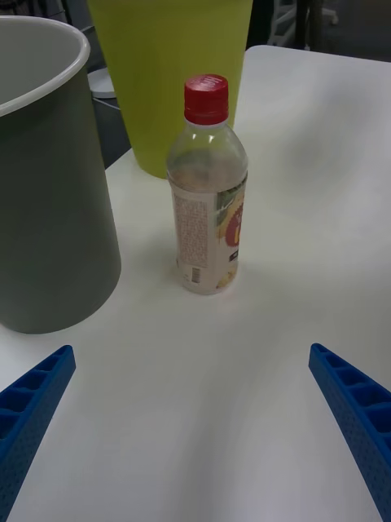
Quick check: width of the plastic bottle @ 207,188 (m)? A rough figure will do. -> 0.06 metres, roughly.
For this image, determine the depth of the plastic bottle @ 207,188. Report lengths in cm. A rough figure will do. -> The camera is 25 centimetres from the plastic bottle @ 207,188.
